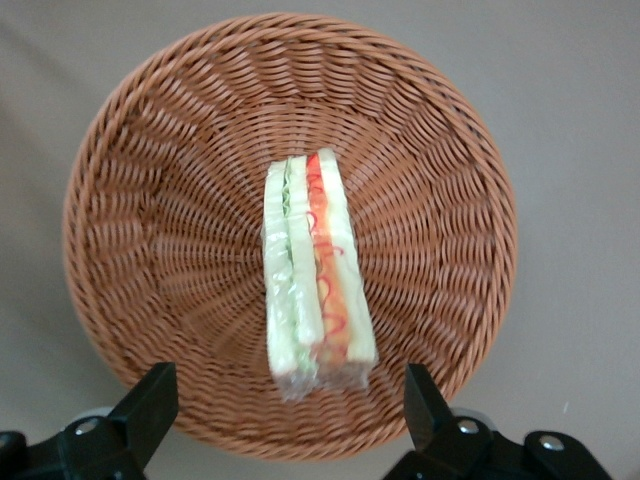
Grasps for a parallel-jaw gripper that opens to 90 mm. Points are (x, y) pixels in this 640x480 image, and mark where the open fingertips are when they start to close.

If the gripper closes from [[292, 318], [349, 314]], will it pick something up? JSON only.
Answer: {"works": false, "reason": "too_narrow"}

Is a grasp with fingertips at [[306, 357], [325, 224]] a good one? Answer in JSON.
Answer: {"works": false, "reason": "finger_hits_object"}

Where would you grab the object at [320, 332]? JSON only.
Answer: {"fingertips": [[248, 305], [384, 280]]}

